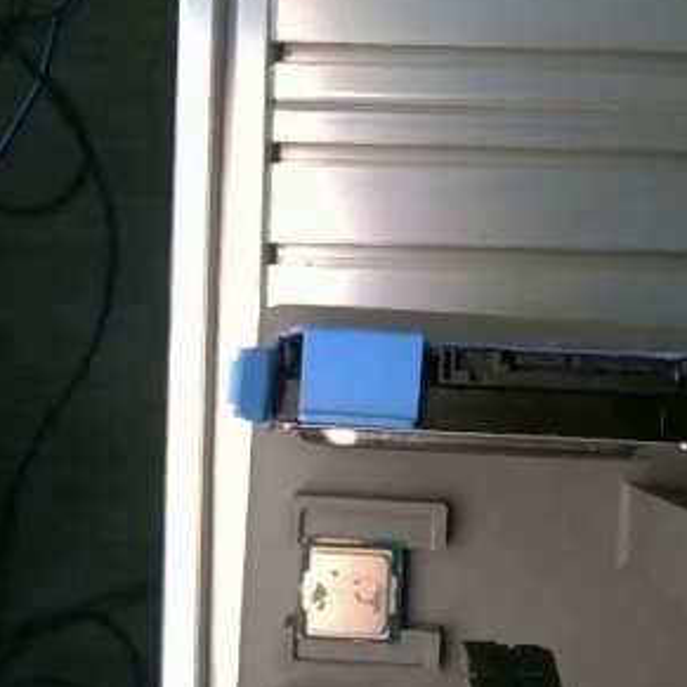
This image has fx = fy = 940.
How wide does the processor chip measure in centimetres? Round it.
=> about 3 cm
